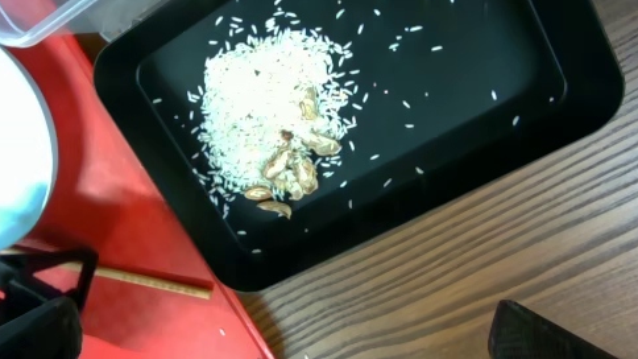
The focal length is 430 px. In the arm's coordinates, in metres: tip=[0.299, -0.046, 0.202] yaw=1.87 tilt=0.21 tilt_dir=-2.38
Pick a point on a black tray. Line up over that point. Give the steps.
Black tray: pixel (518, 32)
Where the gripper would land: (315, 144)
Gap right in the image ≈ 0.125 m
Gap up in the image ≈ 0.073 m
Image right, in the arm's axes = (cos(yaw), sin(yaw)) = (cos(1.87), sin(1.87)) = (-0.295, 0.956)
Image up, in the arm's axes = (-sin(yaw), cos(yaw)) = (-0.956, -0.295)
Move = gap right × image right + gap up × image up = 0.125 × (-0.295, 0.956) + 0.073 × (-0.956, -0.295) = (-0.107, 0.098) m
New position = tip + move = (0.299, -0.046) + (-0.107, 0.098) = (0.192, 0.052) m
Distance to move = √((-0.107)² + 0.098²) = 0.145 m
Lined up before moving (within 0.02 m)? 0.145 ≥ 0.02, so no
